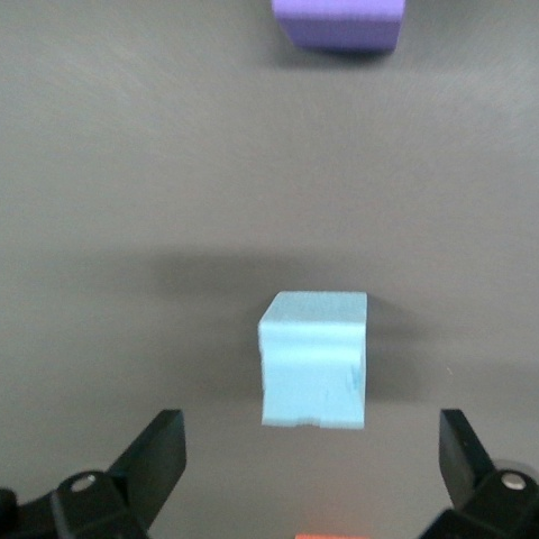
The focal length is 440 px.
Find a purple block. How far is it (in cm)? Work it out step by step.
Pixel: (339, 25)
Opposite edges: (281, 27), (401, 27)
Size in pixels = 401 - 281 = 120 px
Physical size: about 6.1 cm
Depth = focal length * physical size / size in pixels = 440 * 6.1 / 120 = 22.4 cm
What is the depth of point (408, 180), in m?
0.272
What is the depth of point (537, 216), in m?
0.271
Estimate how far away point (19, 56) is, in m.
0.272
